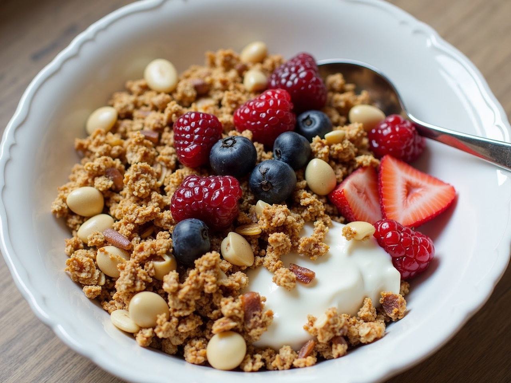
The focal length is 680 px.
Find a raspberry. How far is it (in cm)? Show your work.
Pixel: (207, 200)
Endpoints: (170, 202), (240, 197)
Span in pixels = √((240 − 170)² + (202 − 197)²) = 70 px
Real span ≈ 2.2 cm
Depth = focal length × real span ÷ span in pixels = 680 × 2.2 ÷ 70 = 21.4 cm
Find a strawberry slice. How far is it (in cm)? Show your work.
Pixel: (410, 193)
Endpoints: (378, 176), (444, 210)
Span in pixels = √((444 − 378)² + (210 − 176)²) = 74 px
Real span ≈ 2.6 cm
Depth = focal length × real span ÷ span in pixels = 680 × 2.6 ÷ 74 = 23.9 cm
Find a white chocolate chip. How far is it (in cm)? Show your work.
Pixel: (147, 308)
Endpoints: (127, 310), (168, 306)
Span in pixels = √((168 − 127)² + (310 − 306)²) = 41 px
Real span ≈ 1.2 cm
Depth = focal length × real span ÷ span in pixels = 680 × 1.2 ÷ 41 = 19.9 cm
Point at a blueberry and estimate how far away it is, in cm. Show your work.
Pixel: (272, 181)
Endpoints: (248, 186), (296, 176)
Span in pixels = √((296 − 248)² + (186 − 176)²) = 49 px
Real span ≈ 1.5 cm
Depth = focal length × real span ÷ span in pixels = 680 × 1.5 ÷ 49 = 20.8 cm
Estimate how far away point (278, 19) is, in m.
0.264
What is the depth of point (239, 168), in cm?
22.0
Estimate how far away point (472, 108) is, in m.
0.235
